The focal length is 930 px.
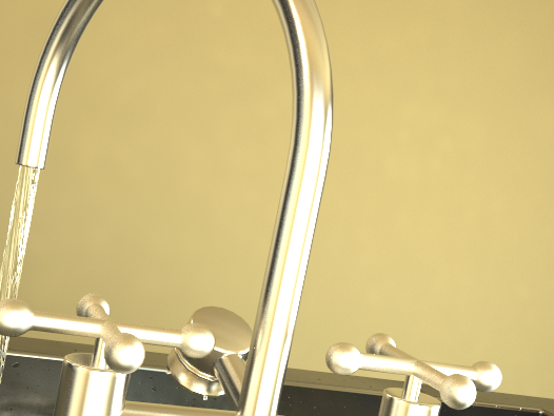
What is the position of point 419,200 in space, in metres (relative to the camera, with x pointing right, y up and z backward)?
(0.65, 0.03, -4.22)

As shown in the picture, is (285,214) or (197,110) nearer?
(285,214)

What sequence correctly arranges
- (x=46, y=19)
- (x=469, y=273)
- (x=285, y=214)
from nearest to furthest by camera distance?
1. (x=285, y=214)
2. (x=46, y=19)
3. (x=469, y=273)

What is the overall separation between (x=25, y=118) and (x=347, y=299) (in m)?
3.61

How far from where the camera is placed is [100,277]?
377 cm

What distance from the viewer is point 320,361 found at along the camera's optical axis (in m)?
4.14

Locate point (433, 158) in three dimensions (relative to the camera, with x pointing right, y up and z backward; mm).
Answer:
(708, 223, -4220)

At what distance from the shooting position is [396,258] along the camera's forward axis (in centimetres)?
421

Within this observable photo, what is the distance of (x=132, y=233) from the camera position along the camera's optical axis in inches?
149

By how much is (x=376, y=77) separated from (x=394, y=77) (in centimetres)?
9

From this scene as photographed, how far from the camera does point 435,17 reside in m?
4.15

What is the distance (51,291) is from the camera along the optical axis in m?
3.71

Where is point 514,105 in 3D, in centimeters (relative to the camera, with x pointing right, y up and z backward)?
(110, 47, -433)

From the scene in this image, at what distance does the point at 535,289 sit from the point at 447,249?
1.79 ft

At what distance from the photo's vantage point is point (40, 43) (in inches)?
141

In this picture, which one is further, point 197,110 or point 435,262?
point 435,262

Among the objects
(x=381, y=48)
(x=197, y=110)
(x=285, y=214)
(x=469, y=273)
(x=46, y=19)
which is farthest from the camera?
(x=469, y=273)

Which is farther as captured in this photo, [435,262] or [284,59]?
[435,262]

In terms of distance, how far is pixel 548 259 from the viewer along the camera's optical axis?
14.7 feet

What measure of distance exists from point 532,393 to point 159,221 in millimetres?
2070

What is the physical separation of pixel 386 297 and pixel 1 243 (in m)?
1.69

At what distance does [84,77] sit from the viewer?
3.66 metres

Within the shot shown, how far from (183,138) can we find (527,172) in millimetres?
1667
